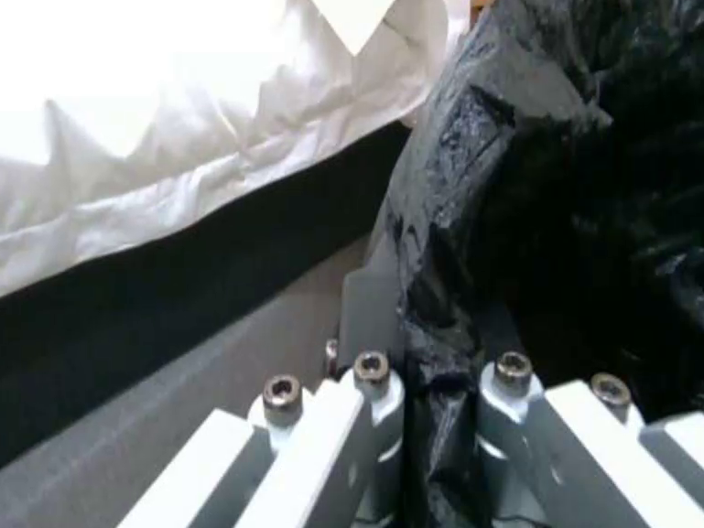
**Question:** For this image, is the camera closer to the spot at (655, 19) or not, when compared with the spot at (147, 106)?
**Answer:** yes

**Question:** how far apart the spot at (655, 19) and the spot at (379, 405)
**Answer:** 12.7 cm

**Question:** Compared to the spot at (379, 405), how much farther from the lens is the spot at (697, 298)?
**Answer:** 6.8 cm

